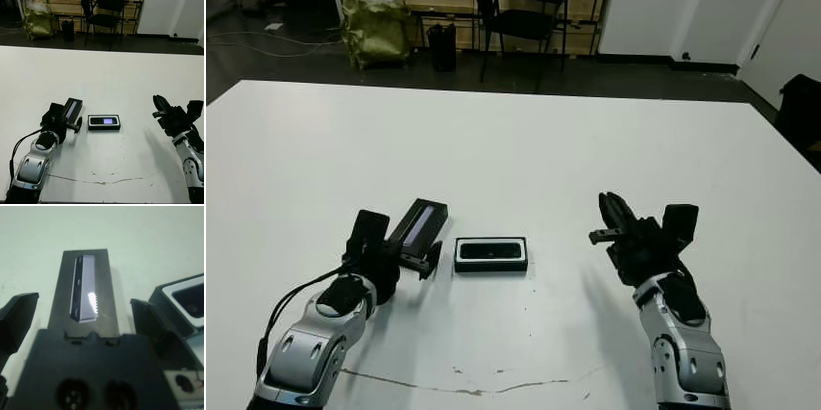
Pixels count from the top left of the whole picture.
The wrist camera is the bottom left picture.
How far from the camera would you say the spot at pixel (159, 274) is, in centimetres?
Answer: 16.7 cm
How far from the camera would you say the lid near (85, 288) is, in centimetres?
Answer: 10.8 cm
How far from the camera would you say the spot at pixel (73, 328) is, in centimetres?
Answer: 8.4 cm
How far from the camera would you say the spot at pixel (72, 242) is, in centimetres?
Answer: 20.6 cm
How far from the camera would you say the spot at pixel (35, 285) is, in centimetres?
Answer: 14.6 cm
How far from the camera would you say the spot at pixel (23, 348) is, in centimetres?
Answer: 10.2 cm
